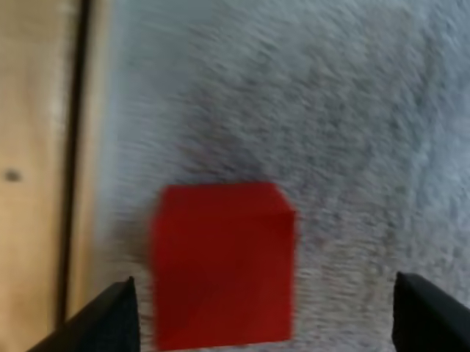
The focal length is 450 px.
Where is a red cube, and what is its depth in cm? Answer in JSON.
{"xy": [224, 246], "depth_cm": 12.1}
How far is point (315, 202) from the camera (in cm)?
16.2
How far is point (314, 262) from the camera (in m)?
0.167
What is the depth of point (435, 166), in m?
0.163
